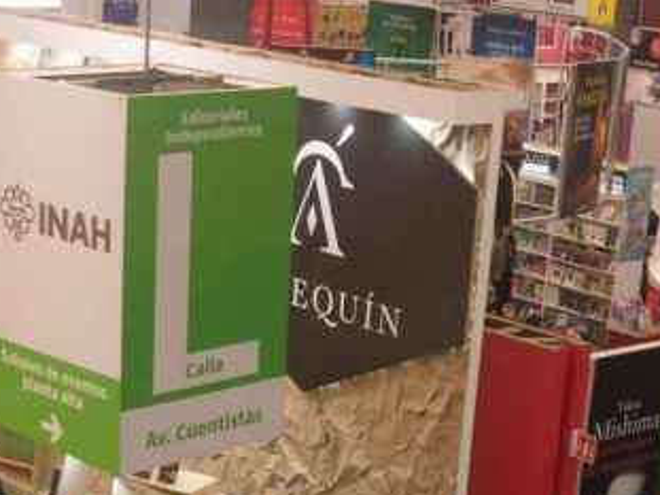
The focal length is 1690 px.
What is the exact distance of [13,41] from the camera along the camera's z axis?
31.6ft

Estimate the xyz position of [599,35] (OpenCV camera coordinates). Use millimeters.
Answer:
(2830, -2216, 17871)

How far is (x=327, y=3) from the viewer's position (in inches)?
748

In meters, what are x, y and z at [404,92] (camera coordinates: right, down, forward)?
(0.32, -0.67, 7.41)

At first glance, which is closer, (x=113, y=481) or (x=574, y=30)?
(x=113, y=481)

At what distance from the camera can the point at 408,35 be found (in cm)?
1826

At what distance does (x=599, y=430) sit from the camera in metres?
8.02

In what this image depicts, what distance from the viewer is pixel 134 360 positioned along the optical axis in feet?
18.9

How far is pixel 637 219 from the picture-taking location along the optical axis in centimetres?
1392

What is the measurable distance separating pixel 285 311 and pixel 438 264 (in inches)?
52.7

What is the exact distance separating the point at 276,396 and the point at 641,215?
26.8 ft

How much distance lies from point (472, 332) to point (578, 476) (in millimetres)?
1055

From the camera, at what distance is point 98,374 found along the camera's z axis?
580 centimetres

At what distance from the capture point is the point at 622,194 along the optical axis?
1491cm

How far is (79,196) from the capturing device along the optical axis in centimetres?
579

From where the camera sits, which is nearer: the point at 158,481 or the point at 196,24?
the point at 158,481

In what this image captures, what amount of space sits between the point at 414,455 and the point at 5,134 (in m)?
2.59

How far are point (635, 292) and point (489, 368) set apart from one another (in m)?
6.04

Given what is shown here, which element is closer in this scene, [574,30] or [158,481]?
[158,481]

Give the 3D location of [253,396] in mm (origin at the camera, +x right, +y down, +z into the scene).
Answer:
(-282, 550, 6253)

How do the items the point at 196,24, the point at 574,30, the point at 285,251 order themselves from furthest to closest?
the point at 574,30, the point at 196,24, the point at 285,251

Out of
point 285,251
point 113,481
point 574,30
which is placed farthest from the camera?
point 574,30

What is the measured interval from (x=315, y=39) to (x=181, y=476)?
11709 millimetres
